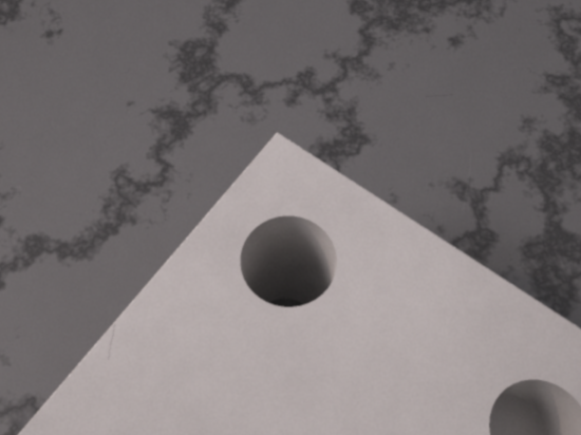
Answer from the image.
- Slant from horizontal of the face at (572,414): 90 degrees
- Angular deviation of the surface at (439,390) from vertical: 90 degrees
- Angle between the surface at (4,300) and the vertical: 90 degrees
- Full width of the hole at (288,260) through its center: 2.3 cm
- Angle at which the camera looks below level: 67 degrees
